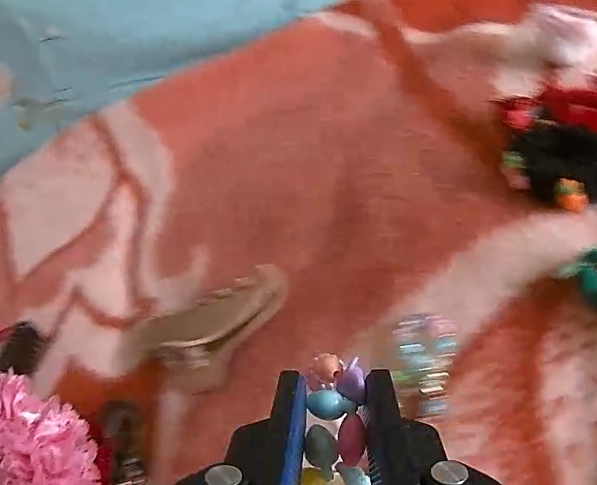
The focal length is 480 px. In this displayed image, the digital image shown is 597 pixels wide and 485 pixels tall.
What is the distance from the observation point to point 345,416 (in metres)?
0.110

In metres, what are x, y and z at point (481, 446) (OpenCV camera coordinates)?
(0.073, 0.081, 0.168)

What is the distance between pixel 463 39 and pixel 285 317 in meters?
0.276

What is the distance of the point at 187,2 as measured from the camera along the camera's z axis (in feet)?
1.482

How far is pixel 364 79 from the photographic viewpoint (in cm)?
39.0

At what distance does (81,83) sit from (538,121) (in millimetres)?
479

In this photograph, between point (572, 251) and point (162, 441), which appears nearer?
point (572, 251)

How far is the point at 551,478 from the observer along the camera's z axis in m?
0.145

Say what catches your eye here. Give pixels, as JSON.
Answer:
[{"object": "bead bracelet", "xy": [336, 436]}]

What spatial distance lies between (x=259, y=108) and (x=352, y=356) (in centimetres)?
27.8

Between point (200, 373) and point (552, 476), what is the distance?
212 millimetres

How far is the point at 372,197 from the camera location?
29.5 centimetres

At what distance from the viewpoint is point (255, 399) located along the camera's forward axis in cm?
24.6

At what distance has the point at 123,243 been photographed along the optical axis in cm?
42.9

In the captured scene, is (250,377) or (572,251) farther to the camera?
(250,377)

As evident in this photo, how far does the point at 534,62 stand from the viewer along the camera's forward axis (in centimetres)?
30.8

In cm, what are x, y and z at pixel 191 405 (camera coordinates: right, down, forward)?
(-6.6, 9.9, 27.4)
